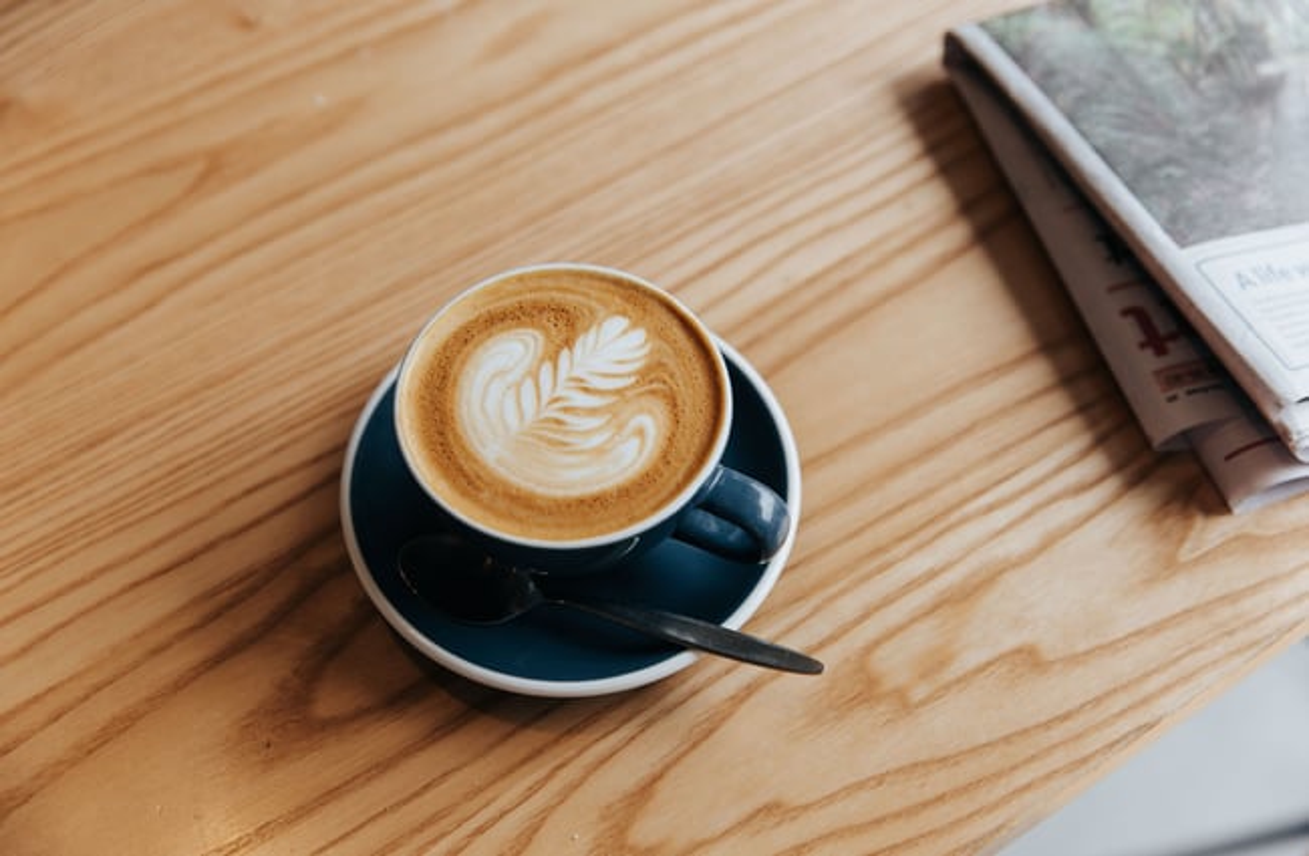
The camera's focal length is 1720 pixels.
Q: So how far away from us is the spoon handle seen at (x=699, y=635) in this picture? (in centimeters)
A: Roughly 51.5 centimeters.
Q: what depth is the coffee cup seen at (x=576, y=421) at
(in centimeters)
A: Depth: 52.2 centimeters.
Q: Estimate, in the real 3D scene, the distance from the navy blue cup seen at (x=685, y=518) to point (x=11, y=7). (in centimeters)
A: Best guess: 37.0 centimeters.
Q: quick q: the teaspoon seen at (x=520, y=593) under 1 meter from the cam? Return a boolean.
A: True
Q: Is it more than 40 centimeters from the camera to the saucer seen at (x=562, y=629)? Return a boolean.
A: True
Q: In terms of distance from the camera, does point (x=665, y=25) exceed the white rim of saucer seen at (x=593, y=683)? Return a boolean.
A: True
